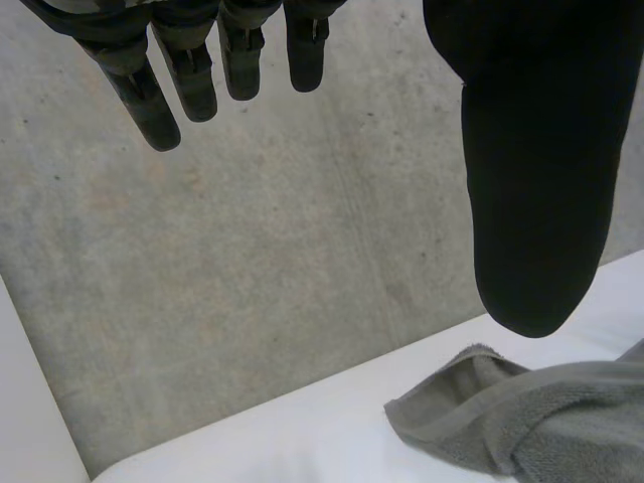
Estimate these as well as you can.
camera range to the surface at (382,238) (centimetres) = 72
estimated 3D distance, the surface at (382,238) to the surface at (153,261) (centimetres) = 40
viewer distance to the surface at (184,309) (centimetres) = 66
